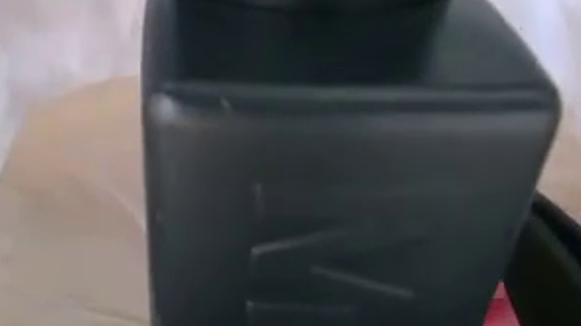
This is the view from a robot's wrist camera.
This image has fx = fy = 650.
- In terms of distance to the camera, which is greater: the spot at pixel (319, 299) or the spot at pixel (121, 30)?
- the spot at pixel (121, 30)
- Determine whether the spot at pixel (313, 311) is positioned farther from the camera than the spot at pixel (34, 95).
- no
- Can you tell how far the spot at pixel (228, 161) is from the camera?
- 5.2 centimeters
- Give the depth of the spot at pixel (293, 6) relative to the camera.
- 6.1 centimeters
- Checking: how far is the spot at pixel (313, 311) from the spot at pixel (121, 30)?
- 14.7 centimeters
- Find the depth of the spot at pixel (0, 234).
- 14.9 centimeters
